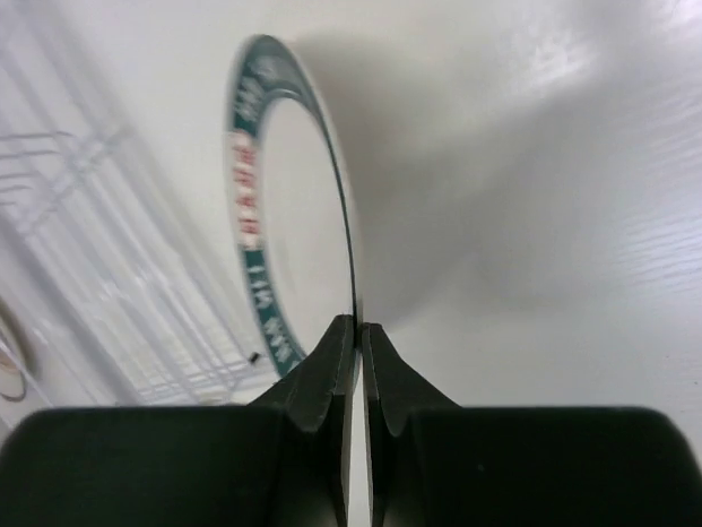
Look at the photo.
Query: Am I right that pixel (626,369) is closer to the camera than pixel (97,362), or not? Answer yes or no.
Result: yes
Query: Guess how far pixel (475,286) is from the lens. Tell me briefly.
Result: 23.9 cm from the camera.
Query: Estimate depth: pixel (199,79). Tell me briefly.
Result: Maybe 26.7 cm.
